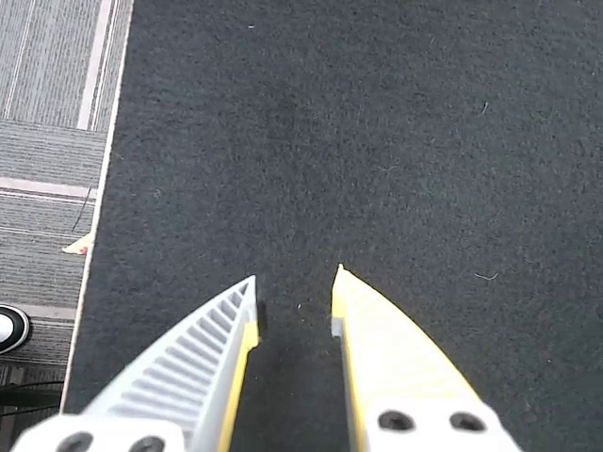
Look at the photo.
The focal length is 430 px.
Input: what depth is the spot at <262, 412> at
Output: 16.3 cm.
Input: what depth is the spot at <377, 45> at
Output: 18.8 cm.
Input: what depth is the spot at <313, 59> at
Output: 18.4 cm.
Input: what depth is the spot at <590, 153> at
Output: 19.1 cm.
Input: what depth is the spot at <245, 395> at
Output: 16.3 cm.
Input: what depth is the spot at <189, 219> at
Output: 16.9 cm.
